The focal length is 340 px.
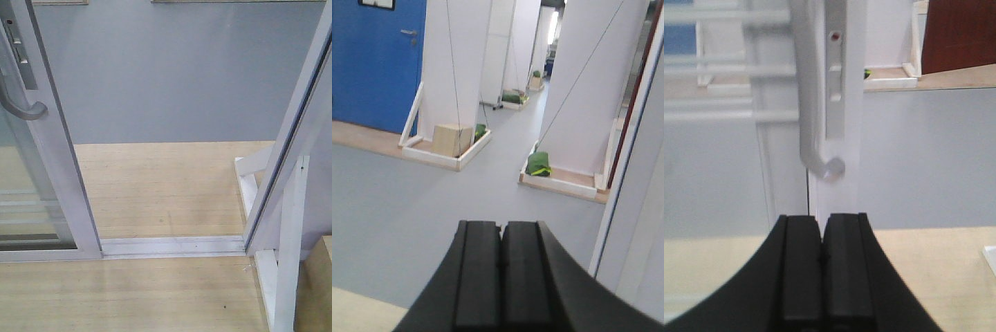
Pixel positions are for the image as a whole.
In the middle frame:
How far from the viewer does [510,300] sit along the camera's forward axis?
0.262ft

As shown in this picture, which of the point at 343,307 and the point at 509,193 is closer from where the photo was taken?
the point at 343,307

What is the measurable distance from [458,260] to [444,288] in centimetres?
1.2

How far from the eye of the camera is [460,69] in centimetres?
308.2

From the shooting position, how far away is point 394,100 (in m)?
3.40

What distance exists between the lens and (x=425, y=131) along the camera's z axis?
337.6 cm

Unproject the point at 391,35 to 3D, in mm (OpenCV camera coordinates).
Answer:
(-999, -1230, 3188)

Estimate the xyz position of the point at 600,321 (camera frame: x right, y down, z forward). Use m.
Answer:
(0.020, 0.030, 0.067)

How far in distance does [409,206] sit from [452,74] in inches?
57.10

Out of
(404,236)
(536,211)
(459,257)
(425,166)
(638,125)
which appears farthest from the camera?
(425,166)

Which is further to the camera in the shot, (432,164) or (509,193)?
(432,164)

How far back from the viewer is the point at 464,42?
117.95 inches

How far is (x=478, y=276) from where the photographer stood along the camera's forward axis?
86 millimetres

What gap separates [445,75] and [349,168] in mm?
1190

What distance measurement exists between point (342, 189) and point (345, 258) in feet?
2.53

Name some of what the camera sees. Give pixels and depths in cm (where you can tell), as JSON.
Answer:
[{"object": "blue door", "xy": [378, 62]}, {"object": "cardboard box", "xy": [452, 140], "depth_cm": 288.5}]

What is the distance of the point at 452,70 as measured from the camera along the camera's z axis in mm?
3103

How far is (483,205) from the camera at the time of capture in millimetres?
2314
